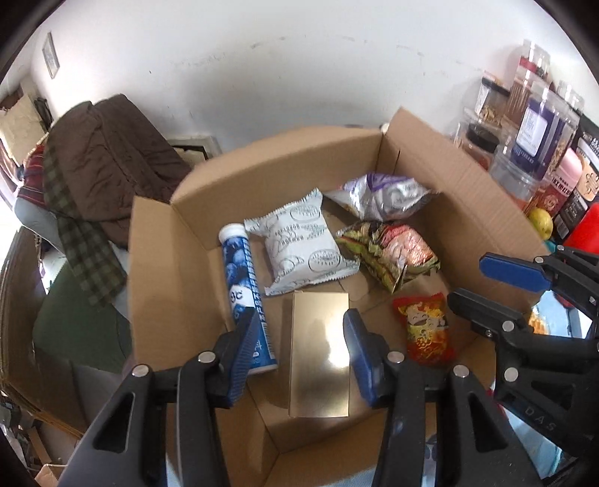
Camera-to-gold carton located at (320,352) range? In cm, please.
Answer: Close to 15.6 centimetres.
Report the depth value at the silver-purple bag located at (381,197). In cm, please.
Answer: I'd estimate 18.3 centimetres.
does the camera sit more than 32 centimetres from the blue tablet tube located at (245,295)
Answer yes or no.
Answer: No.
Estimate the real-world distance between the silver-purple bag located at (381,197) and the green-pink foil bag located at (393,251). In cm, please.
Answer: It's about 4.7 centimetres.
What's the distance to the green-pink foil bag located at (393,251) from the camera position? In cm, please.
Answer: Close to 18.4 centimetres.
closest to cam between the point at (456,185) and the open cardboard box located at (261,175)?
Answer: The point at (456,185), by the look of it.
